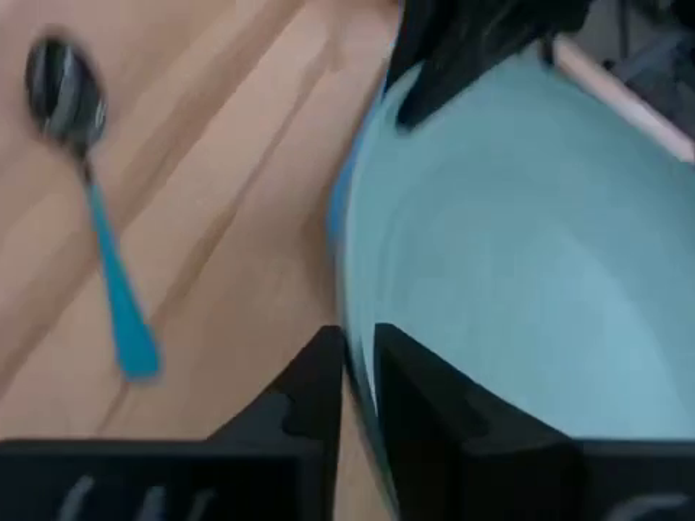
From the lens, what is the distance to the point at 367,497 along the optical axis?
0.813 ft

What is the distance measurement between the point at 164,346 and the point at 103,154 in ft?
0.379

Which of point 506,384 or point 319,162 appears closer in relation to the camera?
point 506,384

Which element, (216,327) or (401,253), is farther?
(216,327)

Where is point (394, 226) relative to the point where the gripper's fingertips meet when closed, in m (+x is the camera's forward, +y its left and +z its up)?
(0.050, -0.014, 0.030)

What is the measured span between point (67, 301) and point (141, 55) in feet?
0.568

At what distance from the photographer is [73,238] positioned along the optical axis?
226 mm

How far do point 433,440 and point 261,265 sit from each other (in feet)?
0.715

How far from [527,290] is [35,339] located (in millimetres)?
212

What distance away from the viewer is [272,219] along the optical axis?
0.956 feet

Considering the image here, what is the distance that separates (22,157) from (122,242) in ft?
0.223

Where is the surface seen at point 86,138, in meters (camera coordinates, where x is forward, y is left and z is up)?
(0.246, 0.144, 0.067)

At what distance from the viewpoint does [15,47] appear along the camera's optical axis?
253 mm

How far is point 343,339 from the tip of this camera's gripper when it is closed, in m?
0.010

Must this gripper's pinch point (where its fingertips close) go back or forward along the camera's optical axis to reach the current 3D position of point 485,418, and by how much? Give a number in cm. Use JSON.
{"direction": "back", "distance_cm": 4.5}

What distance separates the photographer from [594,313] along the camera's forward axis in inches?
7.78

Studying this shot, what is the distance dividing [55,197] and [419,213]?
0.187 m

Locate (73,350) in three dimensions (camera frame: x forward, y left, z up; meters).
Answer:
(0.206, 0.127, -0.042)

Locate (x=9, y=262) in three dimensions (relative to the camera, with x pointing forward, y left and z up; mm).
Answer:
(207, 159, -1)

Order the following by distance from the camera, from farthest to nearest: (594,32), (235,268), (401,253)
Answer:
(594,32) > (235,268) > (401,253)

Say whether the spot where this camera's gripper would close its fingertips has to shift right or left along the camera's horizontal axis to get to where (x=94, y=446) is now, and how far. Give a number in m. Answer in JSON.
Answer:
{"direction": "left", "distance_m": 0.020}

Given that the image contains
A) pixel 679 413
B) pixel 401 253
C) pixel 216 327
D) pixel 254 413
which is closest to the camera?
pixel 254 413

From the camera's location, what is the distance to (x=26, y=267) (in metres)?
0.210

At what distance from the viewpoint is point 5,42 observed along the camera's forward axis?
0.823ft

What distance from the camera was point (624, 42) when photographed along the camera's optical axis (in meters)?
2.976

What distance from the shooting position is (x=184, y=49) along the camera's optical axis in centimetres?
31.4

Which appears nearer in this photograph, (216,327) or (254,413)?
(254,413)
